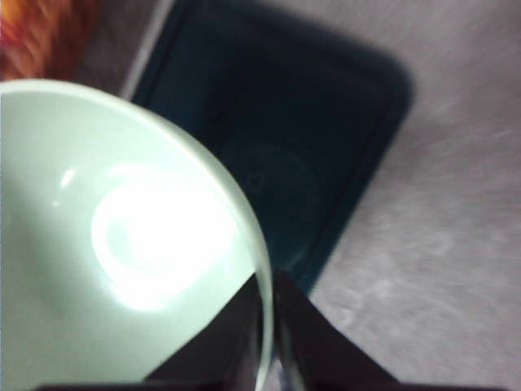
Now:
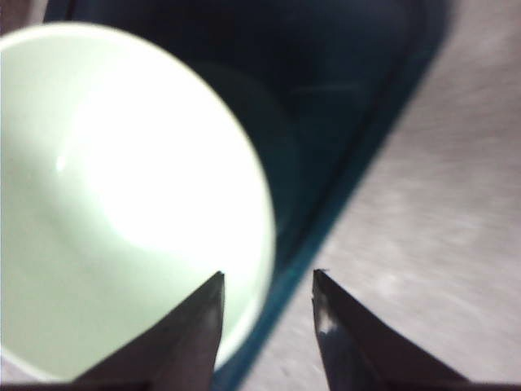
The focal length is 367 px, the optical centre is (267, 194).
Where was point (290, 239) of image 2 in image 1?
[305, 250]
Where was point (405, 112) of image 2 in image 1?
[387, 155]
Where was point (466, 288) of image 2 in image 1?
[445, 292]
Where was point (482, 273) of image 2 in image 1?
[456, 279]
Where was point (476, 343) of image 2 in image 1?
[458, 341]
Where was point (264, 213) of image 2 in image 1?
moved
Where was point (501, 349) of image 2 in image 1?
[480, 347]
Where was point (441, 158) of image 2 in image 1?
[416, 188]
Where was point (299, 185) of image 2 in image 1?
[312, 208]
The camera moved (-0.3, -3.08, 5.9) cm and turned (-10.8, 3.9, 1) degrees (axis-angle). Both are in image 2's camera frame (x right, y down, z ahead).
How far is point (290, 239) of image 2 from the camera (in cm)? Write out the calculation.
In image 1: (305, 250)
Lens distortion: small
Corrected for the turn = (305, 250) rotated by (10.8, -3.9, -1) degrees = (280, 180)
Disparity in y = 180 - 239 = -59 px
Pixels from centre = 180 - 194 = -14 px
Depth = (focal length * move down - pixels from centre * move ahead) / disparity = (367 * (-3.08) - (-14) * 5.9) / (-59) = (-1130.36 - (-82.6)) / (-59) = -1047.76 / (-59) = 17.8 cm
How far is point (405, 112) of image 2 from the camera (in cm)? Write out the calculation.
In image 1: (387, 155)
Lens distortion: small
Corrected for the turn = (387, 155) rotated by (10.8, -3.9, -1) degrees = (363, 82)
Disparity in x = 363 - 405 = -42 px
Pixels from centre = 363 - 267 = 96 px
Depth = (focal length * move right - pixels from centre * move ahead) / disparity = (367 * (-0.3) - 96 * 5.9) / (-42) = (-110.1 - 566.4) / (-42) = -676.5 / (-42) = 16.1 cm
